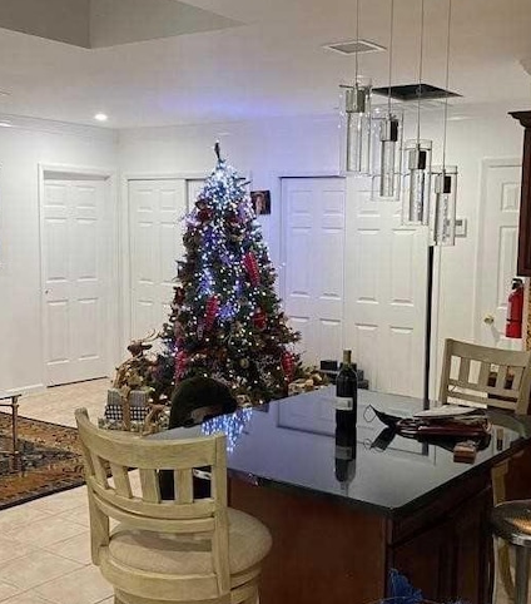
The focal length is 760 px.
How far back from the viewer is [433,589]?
248cm

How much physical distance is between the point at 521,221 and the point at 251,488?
239 centimetres

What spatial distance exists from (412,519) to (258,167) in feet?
17.4

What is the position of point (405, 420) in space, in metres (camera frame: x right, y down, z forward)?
(0.53, 0.44, 2.88)

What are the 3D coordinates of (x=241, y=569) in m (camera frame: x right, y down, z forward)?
(-0.07, 0.74, 2.19)

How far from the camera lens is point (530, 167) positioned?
13.5ft

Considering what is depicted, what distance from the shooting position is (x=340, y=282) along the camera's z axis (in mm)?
6896

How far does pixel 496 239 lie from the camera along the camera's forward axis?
19.3 ft

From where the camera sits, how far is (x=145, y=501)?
2131 millimetres

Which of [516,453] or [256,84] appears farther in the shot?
[256,84]

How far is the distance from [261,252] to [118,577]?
3.77 metres

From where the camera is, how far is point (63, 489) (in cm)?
492

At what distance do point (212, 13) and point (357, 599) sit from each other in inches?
106

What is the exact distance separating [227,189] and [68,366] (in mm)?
3197

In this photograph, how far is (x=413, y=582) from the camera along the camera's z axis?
2386 millimetres

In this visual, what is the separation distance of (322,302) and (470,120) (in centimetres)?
212

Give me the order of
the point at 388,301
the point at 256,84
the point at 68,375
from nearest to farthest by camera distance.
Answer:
1. the point at 256,84
2. the point at 388,301
3. the point at 68,375

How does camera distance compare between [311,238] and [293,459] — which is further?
[311,238]

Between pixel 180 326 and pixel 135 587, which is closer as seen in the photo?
pixel 135 587

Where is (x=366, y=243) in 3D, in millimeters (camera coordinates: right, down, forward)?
(896, -517, 6679)

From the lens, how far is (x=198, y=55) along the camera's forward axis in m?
4.32

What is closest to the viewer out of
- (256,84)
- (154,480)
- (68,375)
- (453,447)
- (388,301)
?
(154,480)

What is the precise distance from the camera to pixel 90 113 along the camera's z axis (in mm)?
6870
